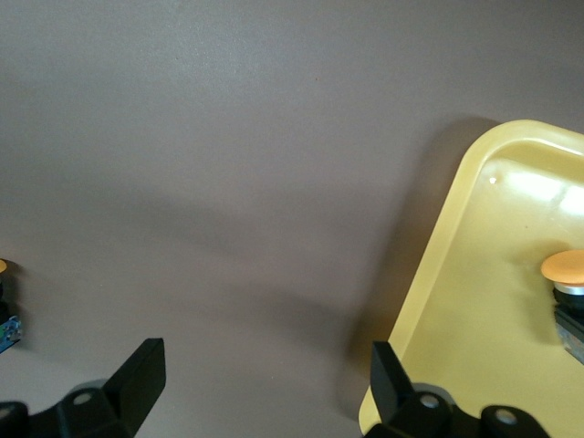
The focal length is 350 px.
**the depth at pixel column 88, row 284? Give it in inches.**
The distance between the lens and pixel column 88, row 284 is 11.7 in.

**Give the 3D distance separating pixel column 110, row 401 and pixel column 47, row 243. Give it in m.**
In the real scene, pixel column 110, row 401 and pixel column 47, row 243 are separated by 0.235 m, point to point.

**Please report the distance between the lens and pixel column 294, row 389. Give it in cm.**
The estimated depth of pixel column 294, row 389 from the camera is 30.5 cm.

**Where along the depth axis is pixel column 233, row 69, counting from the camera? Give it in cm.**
Along the camera's viewing axis, pixel column 233, row 69 is 25.1 cm out.

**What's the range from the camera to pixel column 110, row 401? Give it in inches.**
The distance from the camera to pixel column 110, row 401 is 4.4 in.

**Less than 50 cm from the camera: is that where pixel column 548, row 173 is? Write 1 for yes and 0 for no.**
1

